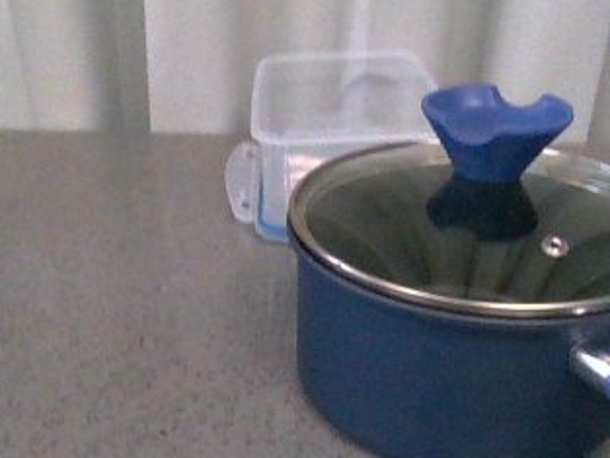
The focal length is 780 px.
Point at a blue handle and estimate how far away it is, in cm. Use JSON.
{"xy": [492, 137], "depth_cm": 30.0}
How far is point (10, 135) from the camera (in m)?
0.702
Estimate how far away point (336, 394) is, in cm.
33.9
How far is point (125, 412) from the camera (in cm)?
36.6
